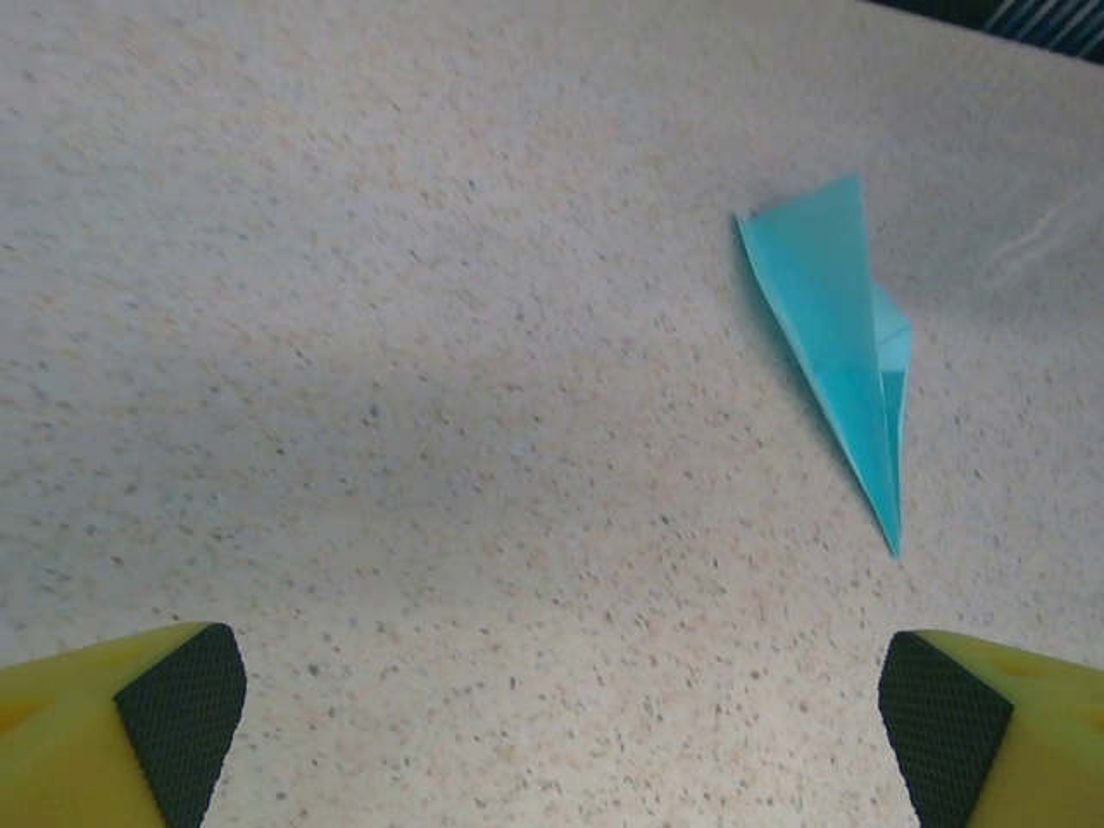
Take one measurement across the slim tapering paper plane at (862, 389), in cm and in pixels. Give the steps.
True size ≈ 16.6 cm
Edge pixels: (796, 198), (899, 493)
Apparent size = √((899 - 796)² + (493 - 198)²) = 312 px
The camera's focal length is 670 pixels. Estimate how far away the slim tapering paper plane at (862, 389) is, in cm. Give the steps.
Depth = focal length · true size / apparent size = 670 · 16.6 / 312 = 35.6 cm
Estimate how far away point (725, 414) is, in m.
0.335
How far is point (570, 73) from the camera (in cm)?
41.4
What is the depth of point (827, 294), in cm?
35.1
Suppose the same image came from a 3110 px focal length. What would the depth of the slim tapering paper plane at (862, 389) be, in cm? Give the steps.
Depth = focal length · true size / apparent size = 3110 · 16.6 / 312 = 165.5 cm
